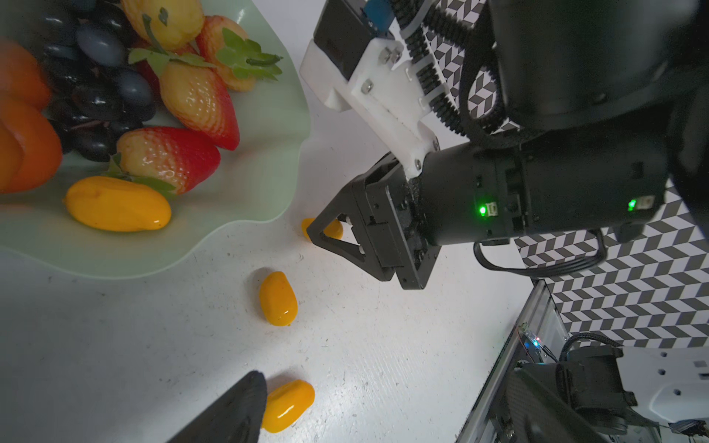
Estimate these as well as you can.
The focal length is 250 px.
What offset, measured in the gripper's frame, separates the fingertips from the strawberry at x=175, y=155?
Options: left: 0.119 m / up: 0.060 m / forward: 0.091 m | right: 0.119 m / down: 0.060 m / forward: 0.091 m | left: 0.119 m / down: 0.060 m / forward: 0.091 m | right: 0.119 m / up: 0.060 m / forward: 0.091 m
left: 0.119 m / up: 0.060 m / forward: 0.091 m
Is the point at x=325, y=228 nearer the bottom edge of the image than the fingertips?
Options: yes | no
no
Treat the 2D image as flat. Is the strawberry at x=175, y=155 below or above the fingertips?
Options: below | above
above
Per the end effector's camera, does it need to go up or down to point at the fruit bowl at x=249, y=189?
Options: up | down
up
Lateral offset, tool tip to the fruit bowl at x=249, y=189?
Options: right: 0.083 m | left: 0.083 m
left: 0.083 m
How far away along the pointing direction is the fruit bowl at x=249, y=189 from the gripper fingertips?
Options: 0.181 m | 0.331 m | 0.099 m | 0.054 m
0.099 m
